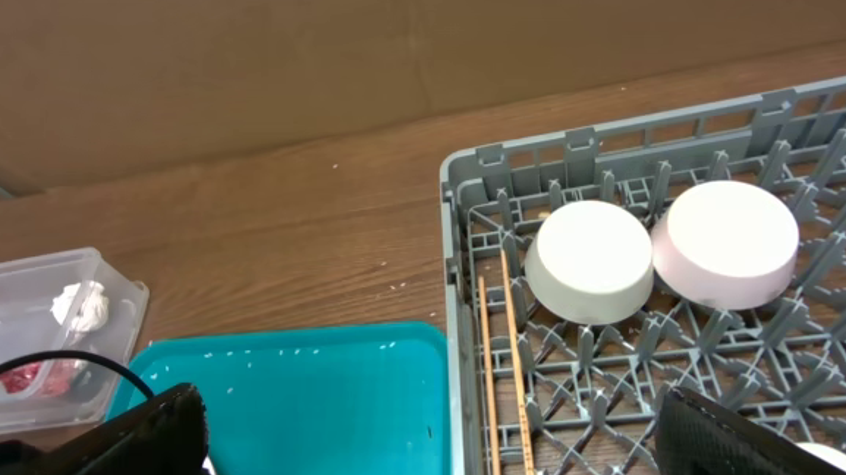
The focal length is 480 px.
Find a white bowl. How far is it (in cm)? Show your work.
Location: (588, 260)
Edge pixels: (525, 262), (651, 262)
Apparent span = 651 - 525 = 126 px
Physical span ≈ 10.8 cm
Depth = focal length × physical span / apparent span = 480 × 10.8 / 126 = 41.1 cm
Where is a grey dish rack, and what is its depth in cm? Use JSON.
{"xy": [796, 358], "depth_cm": 39.8}
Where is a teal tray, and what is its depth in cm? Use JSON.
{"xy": [324, 398], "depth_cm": 50.4}
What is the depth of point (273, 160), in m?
0.756
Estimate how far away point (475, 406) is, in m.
0.412
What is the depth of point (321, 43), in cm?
61.9
